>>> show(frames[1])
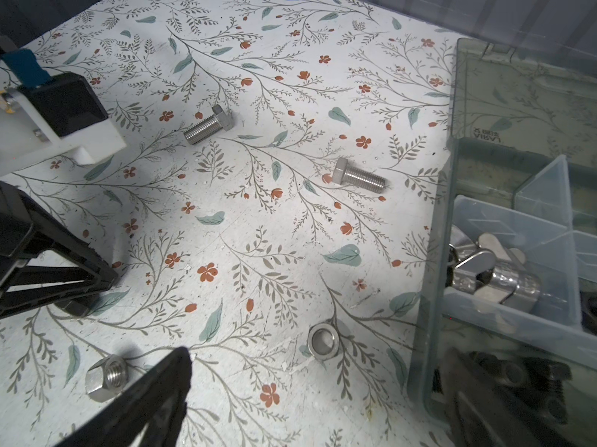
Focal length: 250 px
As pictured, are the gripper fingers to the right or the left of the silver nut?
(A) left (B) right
(B)
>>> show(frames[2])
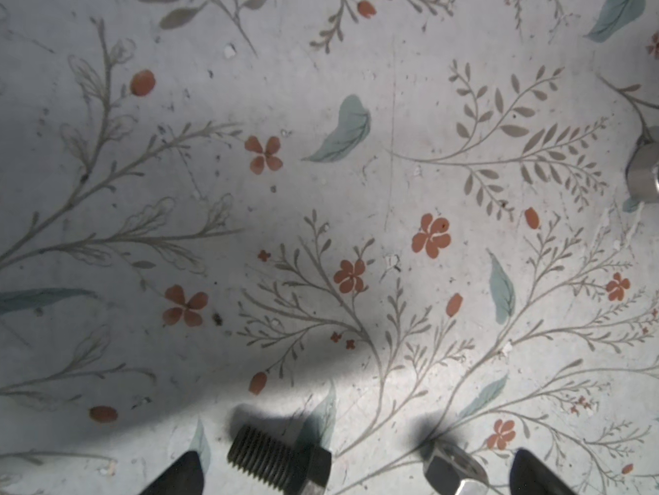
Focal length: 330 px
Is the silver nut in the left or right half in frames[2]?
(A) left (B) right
(B)
